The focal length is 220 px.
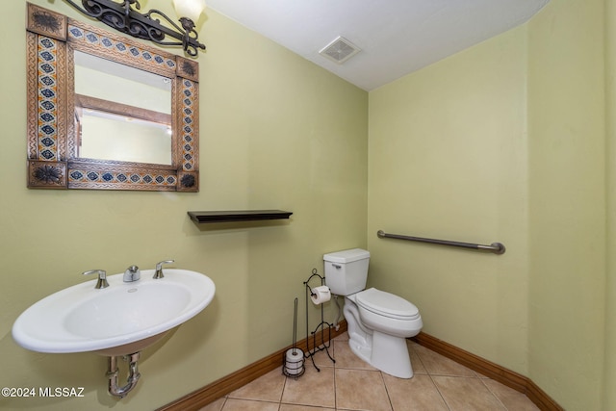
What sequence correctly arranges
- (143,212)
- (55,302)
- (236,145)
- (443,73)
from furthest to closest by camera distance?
(443,73) → (236,145) → (143,212) → (55,302)

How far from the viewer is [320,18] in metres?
1.33

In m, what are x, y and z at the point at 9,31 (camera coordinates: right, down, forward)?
(-1.13, -0.66, 0.83)

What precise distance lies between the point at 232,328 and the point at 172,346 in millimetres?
320

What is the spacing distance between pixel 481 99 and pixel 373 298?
1627 millimetres

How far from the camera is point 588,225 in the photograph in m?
1.07

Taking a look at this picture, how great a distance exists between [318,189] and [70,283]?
146 cm

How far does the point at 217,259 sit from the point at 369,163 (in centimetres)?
164

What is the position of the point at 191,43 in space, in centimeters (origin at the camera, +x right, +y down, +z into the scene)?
(-62, -86, 117)

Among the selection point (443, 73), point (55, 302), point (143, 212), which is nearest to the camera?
point (55, 302)

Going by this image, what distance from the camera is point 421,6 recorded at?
1247 mm

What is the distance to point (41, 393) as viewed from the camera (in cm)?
89

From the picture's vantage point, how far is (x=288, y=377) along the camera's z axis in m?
1.48

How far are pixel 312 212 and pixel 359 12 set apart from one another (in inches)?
51.2

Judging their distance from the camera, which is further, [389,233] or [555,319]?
[389,233]

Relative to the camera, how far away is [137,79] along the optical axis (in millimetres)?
1080

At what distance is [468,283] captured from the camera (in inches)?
62.9

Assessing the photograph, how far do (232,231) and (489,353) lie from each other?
193 cm

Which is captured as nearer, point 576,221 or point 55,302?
point 55,302

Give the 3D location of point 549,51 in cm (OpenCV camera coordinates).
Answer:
(137, -87, 124)

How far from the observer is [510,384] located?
1408 mm

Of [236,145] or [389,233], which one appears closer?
[236,145]

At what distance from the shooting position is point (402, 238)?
6.20 ft
